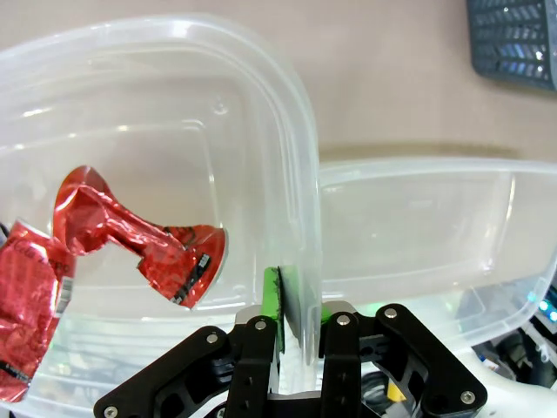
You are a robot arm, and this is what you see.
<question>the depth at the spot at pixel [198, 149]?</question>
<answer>27.1 cm</answer>
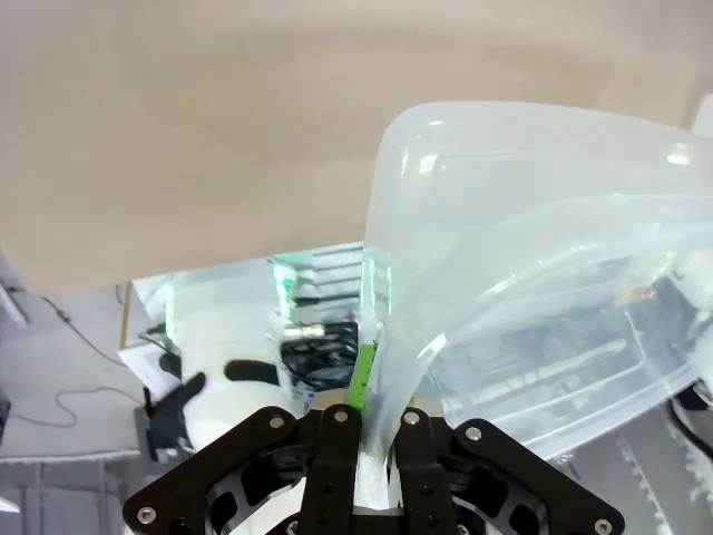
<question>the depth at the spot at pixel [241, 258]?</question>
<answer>32.8 cm</answer>
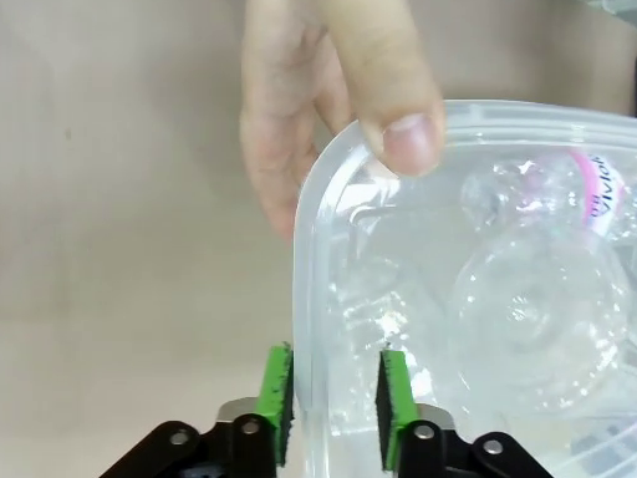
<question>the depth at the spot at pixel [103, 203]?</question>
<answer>32.1 cm</answer>
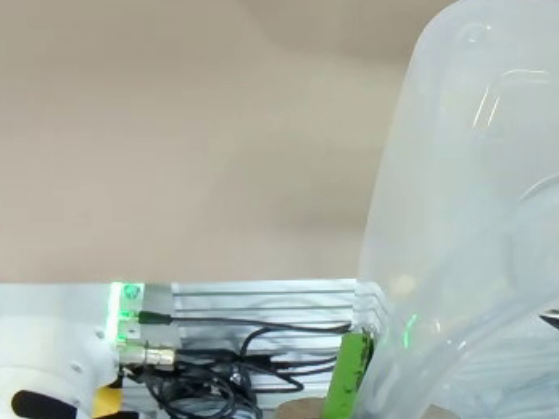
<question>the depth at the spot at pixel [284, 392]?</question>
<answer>77.0 cm</answer>
